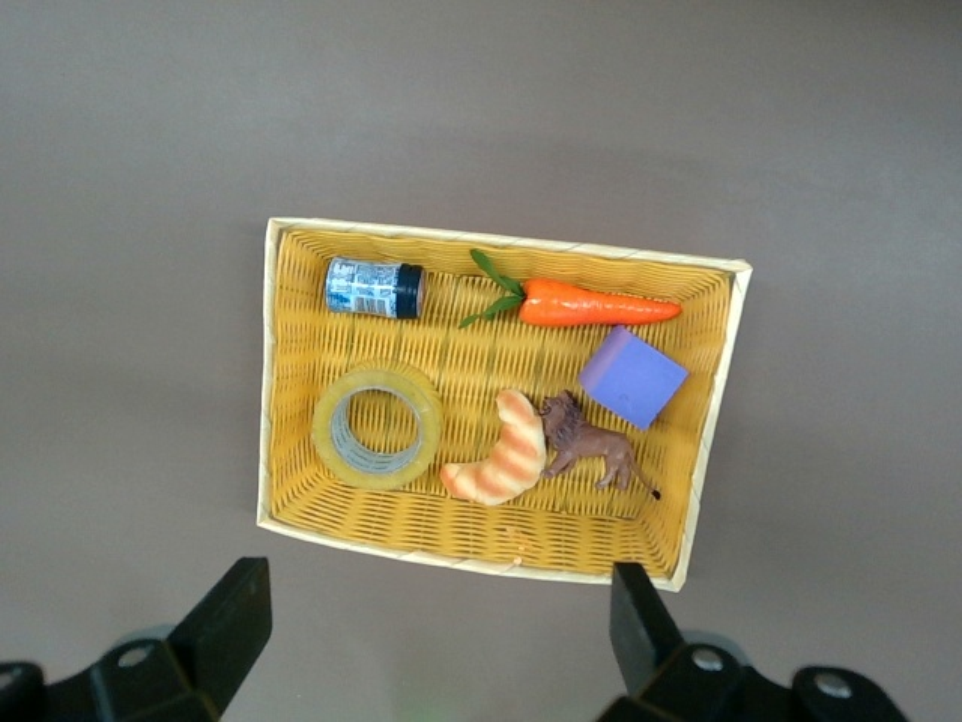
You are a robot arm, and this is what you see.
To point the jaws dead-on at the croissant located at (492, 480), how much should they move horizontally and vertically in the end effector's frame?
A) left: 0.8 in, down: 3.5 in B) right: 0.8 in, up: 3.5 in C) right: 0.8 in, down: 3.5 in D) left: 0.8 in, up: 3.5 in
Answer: C
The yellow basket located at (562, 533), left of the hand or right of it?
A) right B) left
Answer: A
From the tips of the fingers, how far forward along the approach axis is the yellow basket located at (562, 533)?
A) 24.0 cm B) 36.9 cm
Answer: B
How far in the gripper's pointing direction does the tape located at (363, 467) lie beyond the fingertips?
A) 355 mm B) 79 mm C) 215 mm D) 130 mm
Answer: A
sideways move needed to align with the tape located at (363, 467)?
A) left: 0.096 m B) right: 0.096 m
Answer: A
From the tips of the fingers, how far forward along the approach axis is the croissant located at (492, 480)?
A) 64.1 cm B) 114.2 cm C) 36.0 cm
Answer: C
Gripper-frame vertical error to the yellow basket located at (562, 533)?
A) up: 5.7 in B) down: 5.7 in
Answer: B
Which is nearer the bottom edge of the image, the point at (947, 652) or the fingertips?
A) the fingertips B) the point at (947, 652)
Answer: B
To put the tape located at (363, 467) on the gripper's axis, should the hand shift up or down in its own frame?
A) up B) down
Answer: B
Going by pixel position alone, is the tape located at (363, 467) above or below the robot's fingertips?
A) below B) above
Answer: B
